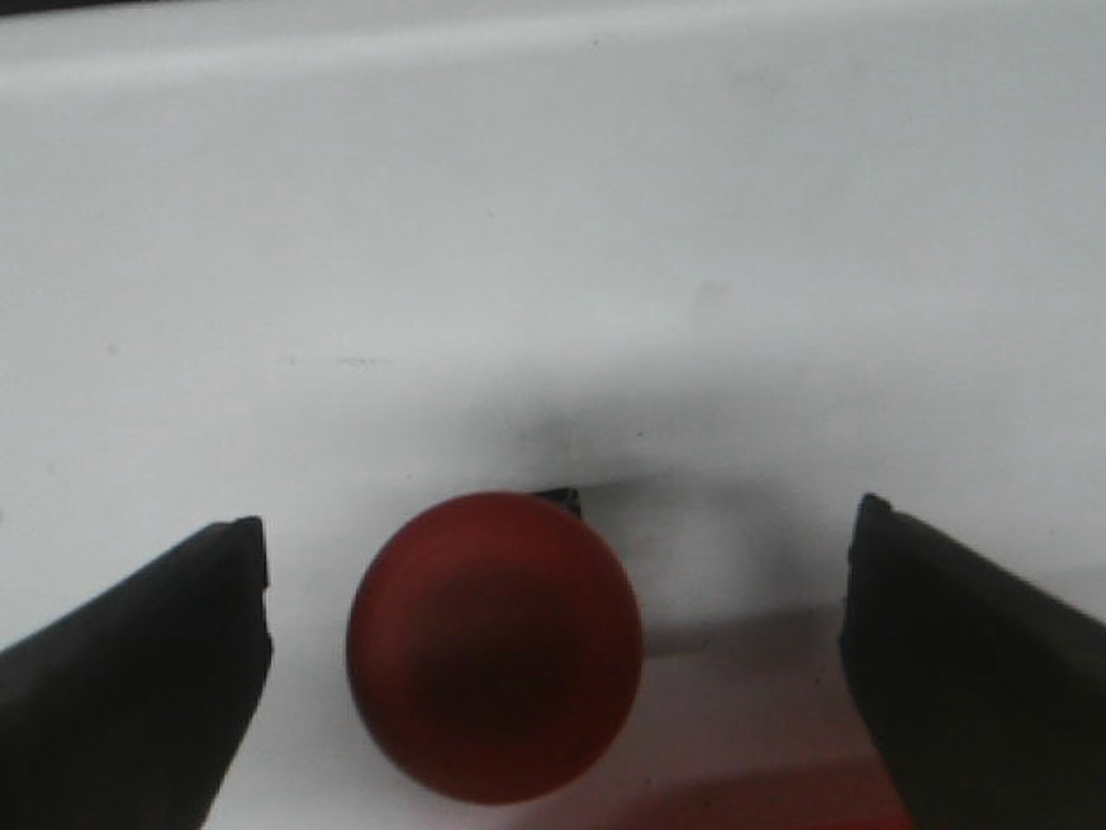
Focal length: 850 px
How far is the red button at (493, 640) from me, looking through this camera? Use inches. Close to 4.2 inches.
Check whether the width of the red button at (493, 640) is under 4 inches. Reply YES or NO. YES.
